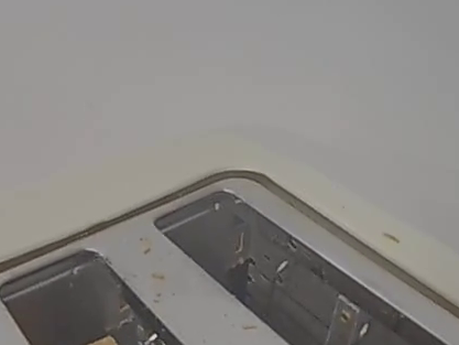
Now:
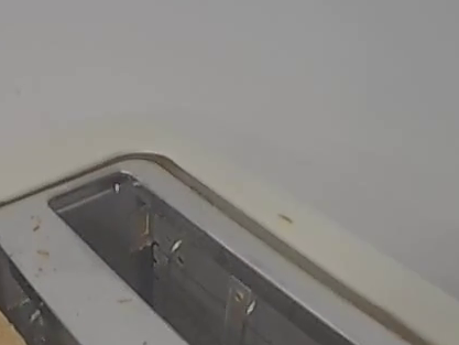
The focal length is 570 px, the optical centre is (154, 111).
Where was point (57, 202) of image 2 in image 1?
[163, 221]
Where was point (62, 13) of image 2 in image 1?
[142, 26]
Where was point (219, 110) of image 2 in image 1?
[301, 124]
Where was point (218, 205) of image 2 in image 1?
[323, 224]
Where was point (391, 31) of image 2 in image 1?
out of view
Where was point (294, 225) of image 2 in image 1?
[401, 244]
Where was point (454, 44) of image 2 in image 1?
out of view
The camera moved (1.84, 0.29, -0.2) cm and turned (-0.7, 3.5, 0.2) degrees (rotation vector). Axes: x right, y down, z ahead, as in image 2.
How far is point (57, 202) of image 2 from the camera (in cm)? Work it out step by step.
Same point in image 1: (163, 221)
Lens distortion: small
Corrected for the turn = (163, 221) rotated by (0.7, -3.5, -0.2) degrees = (129, 214)
Shift in x = 129 − 57 = 72 px
Pixels from centre = 129 − 154 = -25 px
Depth = (focal length × move right − pixels from centre × move ahead) ÷ shift = (570 × 1.84 − (-25) × (-0.2)) ÷ 72 = (1048.8 − 5) ÷ 72 = 1043.8 ÷ 72 = 14.5 cm
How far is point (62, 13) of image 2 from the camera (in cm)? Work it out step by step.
Same point in image 1: (142, 26)
Lens distortion: small
Corrected for the turn = (142, 26) rotated by (0.7, -3.5, -0.2) degrees = (107, 19)
Shift in x = 107 − 62 = 45 px
Pixels from centre = 107 − 154 = -47 px
Depth = (focal length × move right − pixels from centre × move ahead) ÷ shift = (570 × 1.84 − (-47) × (-0.2)) ÷ 45 = (1048.8 − 9.4) ÷ 45 = 1039.4 ÷ 45 = 23.1 cm
